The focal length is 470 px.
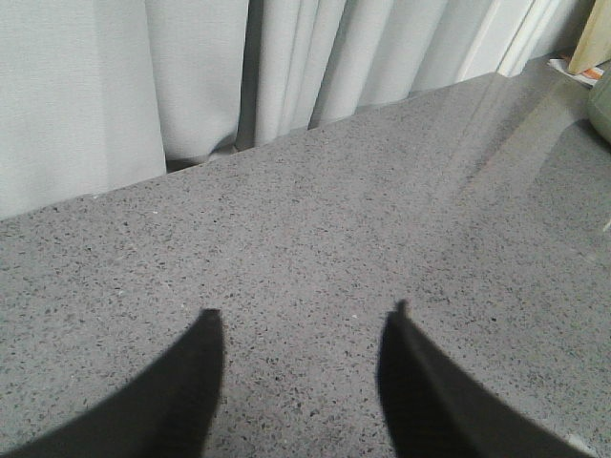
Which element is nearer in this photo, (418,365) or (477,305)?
(418,365)

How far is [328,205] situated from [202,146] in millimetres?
138

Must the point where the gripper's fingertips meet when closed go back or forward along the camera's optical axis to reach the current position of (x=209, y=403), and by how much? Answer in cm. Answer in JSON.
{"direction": "back", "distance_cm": 4.3}

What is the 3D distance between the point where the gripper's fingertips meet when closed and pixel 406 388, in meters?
0.041

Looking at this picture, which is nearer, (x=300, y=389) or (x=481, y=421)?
(x=481, y=421)

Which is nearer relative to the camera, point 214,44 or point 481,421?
point 481,421

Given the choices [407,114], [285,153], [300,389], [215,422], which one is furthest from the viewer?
[407,114]

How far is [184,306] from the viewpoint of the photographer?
0.294 meters

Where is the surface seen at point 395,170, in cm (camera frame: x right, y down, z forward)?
(9.0, -4.0, 47.5)

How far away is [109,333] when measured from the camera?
26.8 cm

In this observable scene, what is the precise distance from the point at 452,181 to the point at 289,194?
187mm

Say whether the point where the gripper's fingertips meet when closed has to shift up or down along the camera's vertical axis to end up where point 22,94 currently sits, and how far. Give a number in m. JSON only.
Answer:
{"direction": "up", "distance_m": 0.097}

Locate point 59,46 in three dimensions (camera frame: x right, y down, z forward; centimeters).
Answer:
(-13.5, -9.0, 26.0)

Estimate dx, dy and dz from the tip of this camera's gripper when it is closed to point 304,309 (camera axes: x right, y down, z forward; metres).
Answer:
(-0.001, 0.034, 0.200)

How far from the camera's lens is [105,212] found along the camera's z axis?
1.092ft

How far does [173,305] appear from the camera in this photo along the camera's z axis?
0.958ft

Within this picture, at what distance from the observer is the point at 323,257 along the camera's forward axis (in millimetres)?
358

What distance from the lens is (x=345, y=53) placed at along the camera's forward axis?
499 mm

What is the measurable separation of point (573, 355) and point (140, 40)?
373 millimetres

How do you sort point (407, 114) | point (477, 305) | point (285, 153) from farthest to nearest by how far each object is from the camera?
point (407, 114), point (285, 153), point (477, 305)

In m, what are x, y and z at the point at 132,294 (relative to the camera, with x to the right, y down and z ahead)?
(-0.107, 0.052, 0.290)

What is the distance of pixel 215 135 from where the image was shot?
0.453 meters

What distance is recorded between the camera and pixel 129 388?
80 millimetres

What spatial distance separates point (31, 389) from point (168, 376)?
19.9 centimetres

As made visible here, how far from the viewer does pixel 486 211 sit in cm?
46.1

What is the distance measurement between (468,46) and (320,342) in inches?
20.82

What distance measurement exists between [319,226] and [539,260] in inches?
8.03
